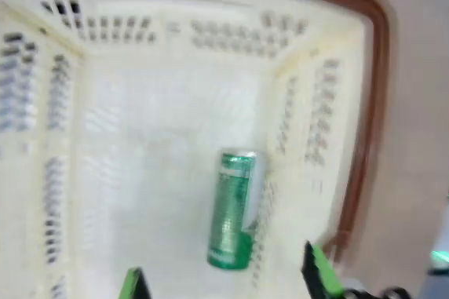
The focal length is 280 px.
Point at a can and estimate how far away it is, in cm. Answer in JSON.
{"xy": [242, 170], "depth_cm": 28.9}
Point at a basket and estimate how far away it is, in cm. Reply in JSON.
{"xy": [105, 103], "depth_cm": 30.8}
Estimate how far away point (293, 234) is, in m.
0.217
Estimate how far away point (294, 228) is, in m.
0.216
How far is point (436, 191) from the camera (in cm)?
35.4
